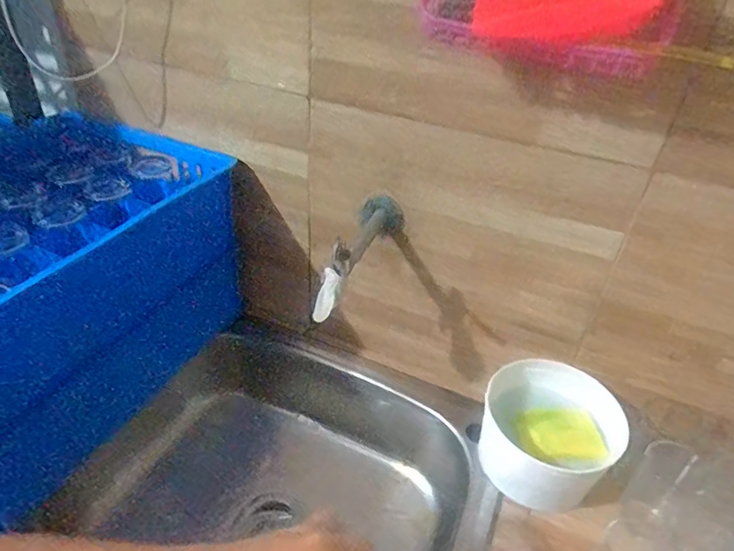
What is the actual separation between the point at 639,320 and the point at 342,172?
0.42 m

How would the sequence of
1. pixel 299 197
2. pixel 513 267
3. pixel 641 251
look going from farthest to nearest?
pixel 299 197 > pixel 513 267 > pixel 641 251

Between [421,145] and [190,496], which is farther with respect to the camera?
[190,496]

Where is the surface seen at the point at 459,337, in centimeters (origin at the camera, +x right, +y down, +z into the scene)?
(13.7, 9.2, 75.7)

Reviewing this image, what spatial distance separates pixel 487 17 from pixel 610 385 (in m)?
0.50

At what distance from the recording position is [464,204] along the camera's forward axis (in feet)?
2.07

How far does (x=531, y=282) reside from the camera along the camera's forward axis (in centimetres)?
65.2

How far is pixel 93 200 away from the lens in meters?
0.69

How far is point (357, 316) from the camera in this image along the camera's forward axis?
817 mm

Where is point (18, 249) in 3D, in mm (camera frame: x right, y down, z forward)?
(-438, -33, 646)

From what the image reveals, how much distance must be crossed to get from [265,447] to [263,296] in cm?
26.0

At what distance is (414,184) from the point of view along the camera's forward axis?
0.65m

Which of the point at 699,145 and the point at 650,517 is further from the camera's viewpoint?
the point at 650,517

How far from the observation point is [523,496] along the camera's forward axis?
63.9 centimetres

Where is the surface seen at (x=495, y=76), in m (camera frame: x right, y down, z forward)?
(0.136, -0.210, 0.541)

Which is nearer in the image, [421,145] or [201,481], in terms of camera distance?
[421,145]

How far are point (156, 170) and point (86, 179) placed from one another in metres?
0.09

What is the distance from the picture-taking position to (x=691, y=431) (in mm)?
658

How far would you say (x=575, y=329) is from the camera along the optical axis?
26.21 inches

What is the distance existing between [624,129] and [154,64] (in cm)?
60.5

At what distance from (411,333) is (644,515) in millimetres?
377

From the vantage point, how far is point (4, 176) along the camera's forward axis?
0.81 meters

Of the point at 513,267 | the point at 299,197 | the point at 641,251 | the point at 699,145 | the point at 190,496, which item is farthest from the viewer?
the point at 190,496
